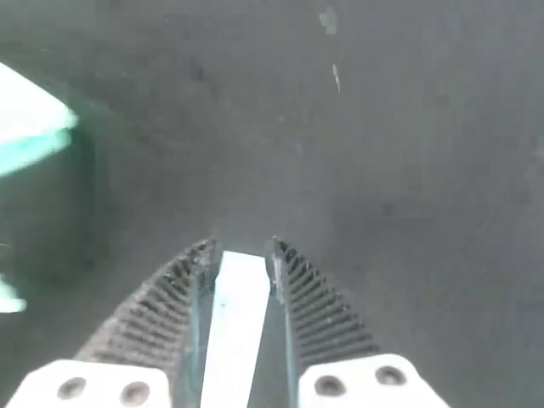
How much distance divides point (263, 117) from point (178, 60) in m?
0.06

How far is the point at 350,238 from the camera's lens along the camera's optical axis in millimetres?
246

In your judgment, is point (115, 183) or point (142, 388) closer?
point (142, 388)

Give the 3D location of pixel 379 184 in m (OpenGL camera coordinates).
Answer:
(0.072, 0.009, -0.246)

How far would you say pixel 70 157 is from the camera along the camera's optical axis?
22.3cm

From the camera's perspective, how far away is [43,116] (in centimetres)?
21.8

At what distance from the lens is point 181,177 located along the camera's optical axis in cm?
23.1

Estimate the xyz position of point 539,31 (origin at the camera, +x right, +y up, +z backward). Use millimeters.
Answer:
(179, 110, -252)

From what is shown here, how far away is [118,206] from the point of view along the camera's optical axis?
0.23 m

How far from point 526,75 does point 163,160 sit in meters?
0.24

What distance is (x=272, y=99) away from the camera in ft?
0.77

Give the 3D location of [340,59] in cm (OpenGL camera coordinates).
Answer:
(4.5, 8.6, -23.8)

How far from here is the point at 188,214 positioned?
233 millimetres

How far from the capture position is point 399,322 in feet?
0.83

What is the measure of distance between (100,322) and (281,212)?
126 millimetres

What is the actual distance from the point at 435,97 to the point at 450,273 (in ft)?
0.38

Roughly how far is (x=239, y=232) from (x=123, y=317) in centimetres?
14.8

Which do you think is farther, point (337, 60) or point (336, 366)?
point (337, 60)

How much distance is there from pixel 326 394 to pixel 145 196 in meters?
0.18

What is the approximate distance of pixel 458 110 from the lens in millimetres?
249

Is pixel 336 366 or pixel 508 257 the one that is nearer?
pixel 336 366
